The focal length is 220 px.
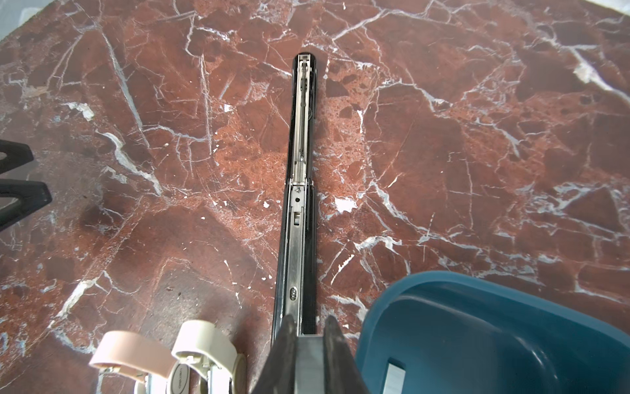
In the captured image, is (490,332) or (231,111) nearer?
(490,332)

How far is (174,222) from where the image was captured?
226 mm

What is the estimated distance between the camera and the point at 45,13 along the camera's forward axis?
342 mm

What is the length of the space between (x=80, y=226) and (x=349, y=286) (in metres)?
0.282

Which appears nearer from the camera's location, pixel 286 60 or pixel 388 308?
pixel 388 308

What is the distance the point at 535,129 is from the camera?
22.4 centimetres

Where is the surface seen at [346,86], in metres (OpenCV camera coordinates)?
(0.046, -0.121, 0.257)

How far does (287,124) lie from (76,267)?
25.2cm

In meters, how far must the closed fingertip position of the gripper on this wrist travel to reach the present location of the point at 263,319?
0.115

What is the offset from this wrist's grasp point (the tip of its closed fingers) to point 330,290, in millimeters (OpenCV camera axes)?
(22, 25, 100)

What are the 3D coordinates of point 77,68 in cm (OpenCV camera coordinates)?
(-31.2, -16.6, 30.2)

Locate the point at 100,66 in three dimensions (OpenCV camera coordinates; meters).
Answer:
(-0.279, -0.168, 0.300)

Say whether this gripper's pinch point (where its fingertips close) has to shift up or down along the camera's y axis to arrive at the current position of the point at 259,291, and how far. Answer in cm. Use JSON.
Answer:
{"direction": "down", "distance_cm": 2.8}

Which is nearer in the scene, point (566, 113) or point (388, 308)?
point (388, 308)

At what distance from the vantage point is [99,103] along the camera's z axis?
0.280m

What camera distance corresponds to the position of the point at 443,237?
20.1 cm

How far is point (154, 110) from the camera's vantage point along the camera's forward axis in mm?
270

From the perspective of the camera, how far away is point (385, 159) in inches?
8.94

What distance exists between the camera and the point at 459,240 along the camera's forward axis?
7.83 inches

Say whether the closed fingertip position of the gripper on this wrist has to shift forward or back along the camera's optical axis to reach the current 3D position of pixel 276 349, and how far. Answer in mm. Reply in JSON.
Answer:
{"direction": "back", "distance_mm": 22}

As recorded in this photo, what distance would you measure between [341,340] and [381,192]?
0.163 metres

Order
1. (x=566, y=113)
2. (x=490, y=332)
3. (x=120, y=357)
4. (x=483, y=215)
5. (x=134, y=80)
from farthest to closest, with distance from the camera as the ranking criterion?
(x=134, y=80) > (x=566, y=113) > (x=483, y=215) > (x=490, y=332) > (x=120, y=357)

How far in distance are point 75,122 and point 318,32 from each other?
1.056ft

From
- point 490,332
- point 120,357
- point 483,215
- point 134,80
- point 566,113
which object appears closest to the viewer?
point 120,357

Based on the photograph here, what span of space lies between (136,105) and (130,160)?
0.072 meters

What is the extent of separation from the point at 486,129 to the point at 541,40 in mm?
136

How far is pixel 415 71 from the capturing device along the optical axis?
0.256 metres
